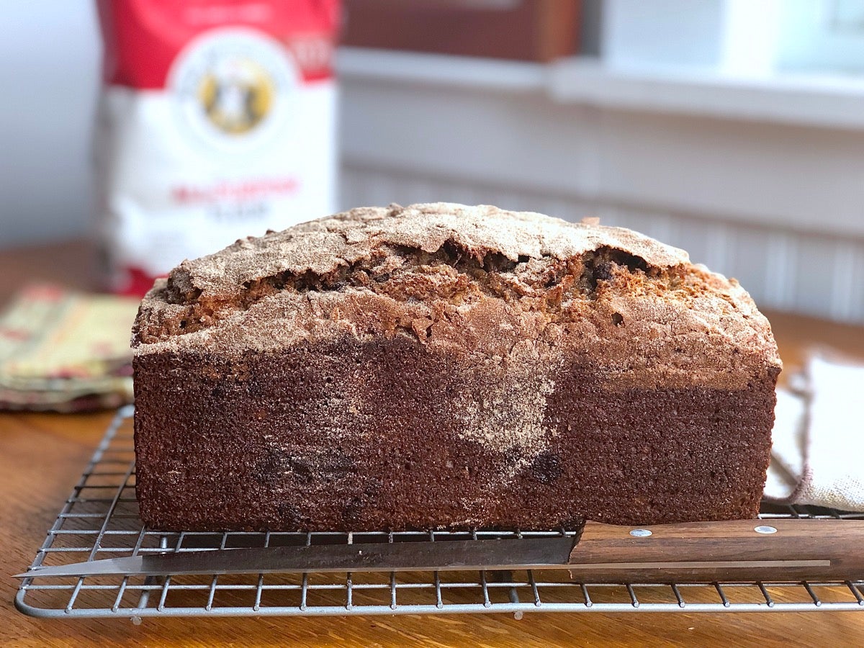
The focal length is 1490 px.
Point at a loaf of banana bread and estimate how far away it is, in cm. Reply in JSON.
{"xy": [448, 379], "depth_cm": 52.3}
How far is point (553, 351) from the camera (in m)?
0.522
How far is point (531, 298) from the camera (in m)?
0.526
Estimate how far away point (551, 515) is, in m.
0.533
